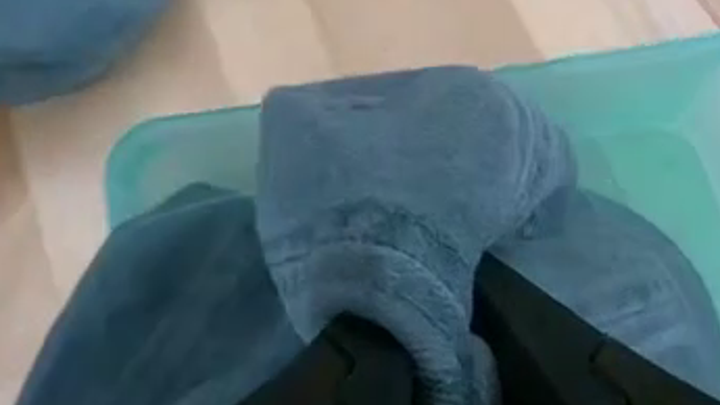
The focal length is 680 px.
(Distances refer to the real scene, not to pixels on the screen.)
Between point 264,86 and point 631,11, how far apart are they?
18.6 cm

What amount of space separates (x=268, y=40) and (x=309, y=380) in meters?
0.27

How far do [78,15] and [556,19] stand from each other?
21.7 cm

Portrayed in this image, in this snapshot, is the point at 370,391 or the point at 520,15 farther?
the point at 520,15

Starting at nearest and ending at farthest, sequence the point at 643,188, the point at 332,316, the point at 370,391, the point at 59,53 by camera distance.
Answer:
1. the point at 370,391
2. the point at 332,316
3. the point at 59,53
4. the point at 643,188

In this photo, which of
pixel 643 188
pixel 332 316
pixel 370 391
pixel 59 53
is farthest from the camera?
pixel 643 188

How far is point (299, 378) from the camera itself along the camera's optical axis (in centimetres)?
6.4

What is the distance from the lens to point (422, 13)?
32.2 cm

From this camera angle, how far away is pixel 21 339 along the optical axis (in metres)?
0.27

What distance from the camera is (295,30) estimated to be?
1.036ft

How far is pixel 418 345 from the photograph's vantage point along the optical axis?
7.4 cm

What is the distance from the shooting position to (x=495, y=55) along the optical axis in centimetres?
31.6

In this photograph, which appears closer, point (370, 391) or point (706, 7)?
point (370, 391)

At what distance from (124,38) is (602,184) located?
0.22 m

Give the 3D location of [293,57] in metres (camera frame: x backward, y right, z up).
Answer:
(-0.311, -0.031, 0.067)

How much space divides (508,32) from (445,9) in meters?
0.03

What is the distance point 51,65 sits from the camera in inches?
10.53

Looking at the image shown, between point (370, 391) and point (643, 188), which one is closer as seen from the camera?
point (370, 391)

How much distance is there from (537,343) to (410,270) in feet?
0.07

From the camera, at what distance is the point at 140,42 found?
310 millimetres

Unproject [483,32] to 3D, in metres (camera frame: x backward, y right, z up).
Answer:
(-0.321, 0.060, 0.082)

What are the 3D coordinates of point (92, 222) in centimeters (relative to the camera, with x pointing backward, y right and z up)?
(-28.1, -10.9, -0.8)

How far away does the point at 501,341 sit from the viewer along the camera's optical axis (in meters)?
0.08
